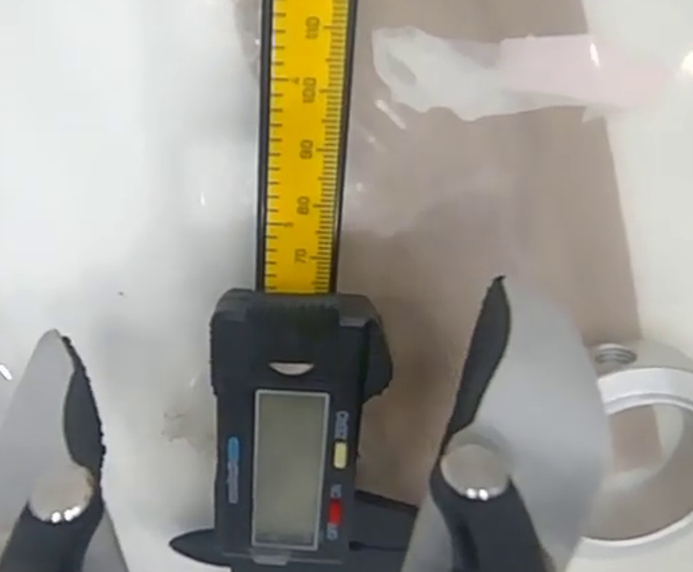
(1) Who's farther from the camera here, the surface at (692,547) or the digital caliper located at (292,455)? Use a full sentence.
Solution: Checking the surface at (692,547) against the digital caliper located at (292,455), the farther from the camera turns out to be the surface at (692,547).
(2) Looking at this photo, what's the depth of the surface at (40,90)? Use a full sentence.
Solution: The surface at (40,90) has a depth from the camera of 12 centimetres.
(3) I'd like the distance from the camera to the surface at (204,160). Use a full sentence.
Solution: Measured from the camera, the surface at (204,160) is 13 centimetres away.
(4) What depth would a depth sensor at the camera report for the surface at (451,100)? Use a full sentence.
Solution: Relative to the camera, the surface at (451,100) sits at a depth of 13 centimetres.
(5) What is the depth value of the surface at (194,510)? Use a full sentence.
Solution: Measured from the camera, the surface at (194,510) is 15 centimetres away.
